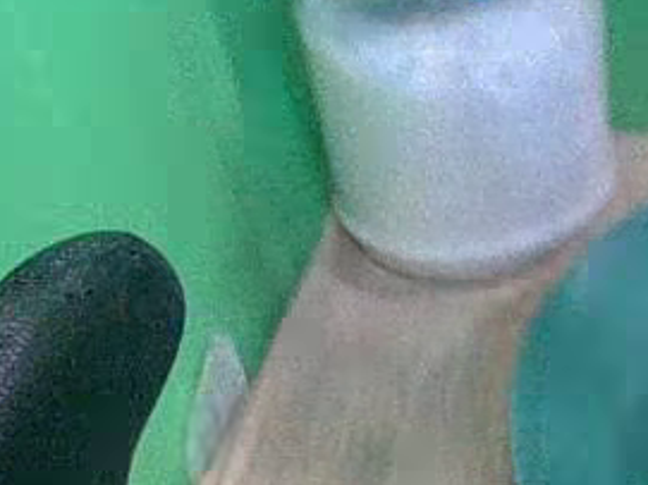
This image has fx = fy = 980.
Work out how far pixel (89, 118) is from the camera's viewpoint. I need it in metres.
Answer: 0.252 m
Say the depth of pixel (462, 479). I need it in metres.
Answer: 0.270 m
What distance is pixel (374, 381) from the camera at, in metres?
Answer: 0.307 m
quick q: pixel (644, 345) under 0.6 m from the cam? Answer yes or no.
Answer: yes
